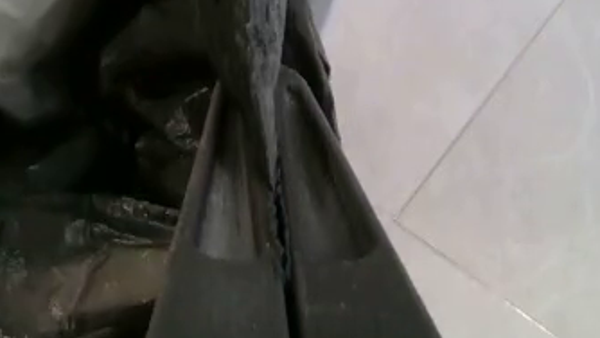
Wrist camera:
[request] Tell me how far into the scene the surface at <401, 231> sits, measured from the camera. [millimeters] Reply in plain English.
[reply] The surface at <401, 231> has a depth from the camera of 451 millimeters.
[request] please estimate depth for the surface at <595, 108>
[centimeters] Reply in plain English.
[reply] The camera is separated from the surface at <595, 108> by 43.1 centimeters.
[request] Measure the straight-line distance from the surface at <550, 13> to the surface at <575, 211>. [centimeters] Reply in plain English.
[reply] A straight line from the surface at <550, 13> to the surface at <575, 211> would be 14.1 centimeters long.
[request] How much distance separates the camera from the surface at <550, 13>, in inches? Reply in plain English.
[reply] The surface at <550, 13> has a depth from the camera of 16.3 inches.
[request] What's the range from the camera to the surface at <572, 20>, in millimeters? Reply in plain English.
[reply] Relative to the camera, the surface at <572, 20> sits at a depth of 417 millimeters.
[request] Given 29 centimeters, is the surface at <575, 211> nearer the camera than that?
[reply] no
